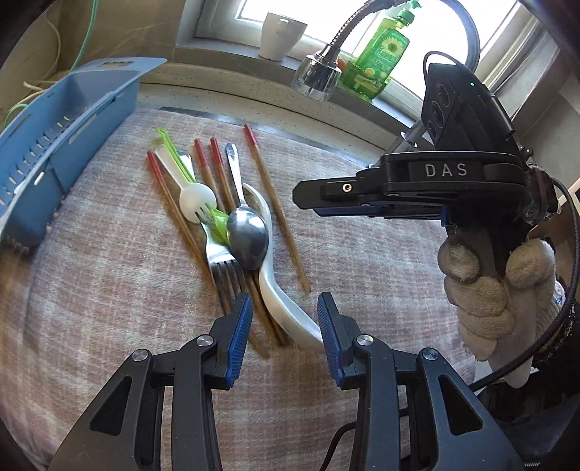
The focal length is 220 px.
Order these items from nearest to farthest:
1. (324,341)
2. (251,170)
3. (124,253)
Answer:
1. (324,341)
2. (124,253)
3. (251,170)

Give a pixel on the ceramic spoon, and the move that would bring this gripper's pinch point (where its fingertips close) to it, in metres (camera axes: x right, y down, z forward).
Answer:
(275, 300), offset (-0.007, 0.007, 0.022)

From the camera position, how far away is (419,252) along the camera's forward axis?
0.870ft

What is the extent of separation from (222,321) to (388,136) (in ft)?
1.70

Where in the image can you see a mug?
(281,36)

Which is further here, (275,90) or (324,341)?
(275,90)

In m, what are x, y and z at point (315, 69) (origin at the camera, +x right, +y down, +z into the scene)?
(0.031, -0.186, 0.189)

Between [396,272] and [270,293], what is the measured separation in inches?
6.08

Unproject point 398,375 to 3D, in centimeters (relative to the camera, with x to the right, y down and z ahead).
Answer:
(4.1, 5.0, 6.4)

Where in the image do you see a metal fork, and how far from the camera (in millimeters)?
(225, 268), 155 millimeters

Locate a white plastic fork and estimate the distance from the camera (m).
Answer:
[195, 199], 0.172 m

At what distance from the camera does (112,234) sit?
14.1 centimetres

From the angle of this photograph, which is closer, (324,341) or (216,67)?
(324,341)

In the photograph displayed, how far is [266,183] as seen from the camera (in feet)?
0.73

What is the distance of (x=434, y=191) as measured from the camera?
0.265 ft

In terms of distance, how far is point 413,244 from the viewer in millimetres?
268

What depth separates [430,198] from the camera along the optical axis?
9.4 centimetres

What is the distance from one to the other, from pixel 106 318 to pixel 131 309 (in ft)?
0.07

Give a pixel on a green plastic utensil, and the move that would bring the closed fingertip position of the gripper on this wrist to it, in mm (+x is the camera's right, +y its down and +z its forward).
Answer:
[174, 155], offset (-111, -119, 60)

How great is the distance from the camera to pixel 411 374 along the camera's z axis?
6.2 cm

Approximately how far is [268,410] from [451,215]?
0.585 ft

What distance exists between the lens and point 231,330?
87 millimetres

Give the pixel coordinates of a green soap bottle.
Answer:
(381, 54)
